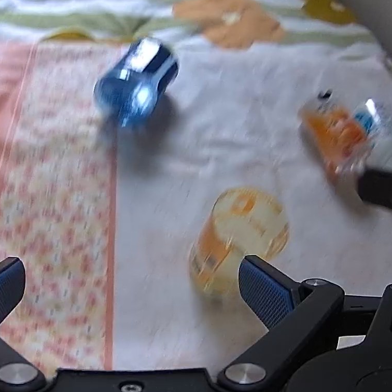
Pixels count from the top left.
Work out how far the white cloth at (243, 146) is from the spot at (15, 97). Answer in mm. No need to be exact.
262

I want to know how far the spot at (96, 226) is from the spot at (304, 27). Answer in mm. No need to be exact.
865

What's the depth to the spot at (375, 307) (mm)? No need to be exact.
97

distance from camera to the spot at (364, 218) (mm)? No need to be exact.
407

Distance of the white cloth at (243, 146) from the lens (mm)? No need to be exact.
420

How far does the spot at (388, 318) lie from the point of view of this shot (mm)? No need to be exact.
83

